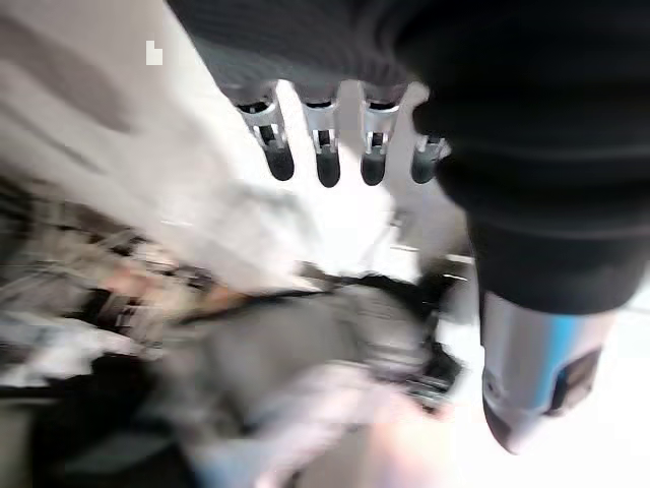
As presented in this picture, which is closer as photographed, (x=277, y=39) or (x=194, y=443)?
(x=277, y=39)

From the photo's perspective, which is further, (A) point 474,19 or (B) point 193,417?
(B) point 193,417

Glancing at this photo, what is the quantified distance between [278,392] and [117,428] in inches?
1.93

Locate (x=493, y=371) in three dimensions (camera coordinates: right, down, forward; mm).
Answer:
(46, 31, 90)

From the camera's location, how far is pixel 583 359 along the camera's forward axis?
75mm

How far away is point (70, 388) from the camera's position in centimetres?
10.2

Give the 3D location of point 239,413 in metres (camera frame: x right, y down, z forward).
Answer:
(-0.027, 0.044, 0.093)

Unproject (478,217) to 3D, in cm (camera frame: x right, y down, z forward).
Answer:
(2.9, -0.9, 6.4)

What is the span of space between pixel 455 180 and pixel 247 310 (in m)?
0.079

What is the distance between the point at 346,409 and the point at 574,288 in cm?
7.8

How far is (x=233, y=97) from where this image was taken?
0.106 metres

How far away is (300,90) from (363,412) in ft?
0.397

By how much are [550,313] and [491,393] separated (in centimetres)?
4.0

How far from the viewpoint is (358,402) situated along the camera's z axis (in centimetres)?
11.2

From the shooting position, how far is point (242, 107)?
0.117 metres

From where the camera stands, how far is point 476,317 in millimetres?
272

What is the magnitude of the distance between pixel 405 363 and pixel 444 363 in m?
0.039

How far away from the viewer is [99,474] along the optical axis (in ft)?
0.289

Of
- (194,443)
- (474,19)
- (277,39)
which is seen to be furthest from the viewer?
(194,443)

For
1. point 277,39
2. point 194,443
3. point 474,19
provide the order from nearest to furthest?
point 474,19 → point 277,39 → point 194,443

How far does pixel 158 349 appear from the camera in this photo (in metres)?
0.103

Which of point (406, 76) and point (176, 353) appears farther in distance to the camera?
point (176, 353)

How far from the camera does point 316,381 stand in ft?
0.327
